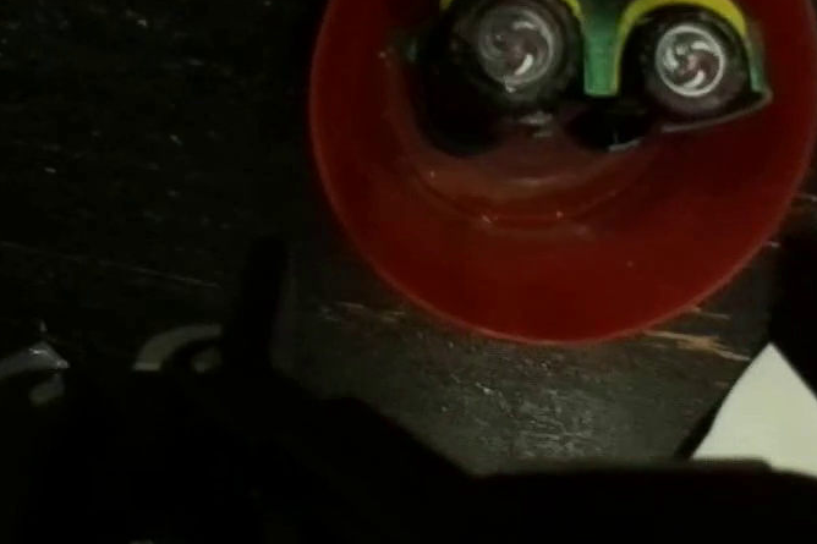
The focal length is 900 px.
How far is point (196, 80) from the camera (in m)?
0.260
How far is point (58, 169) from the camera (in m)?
0.266
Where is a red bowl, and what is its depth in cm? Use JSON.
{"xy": [543, 262], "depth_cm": 24.9}
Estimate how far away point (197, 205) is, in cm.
26.7
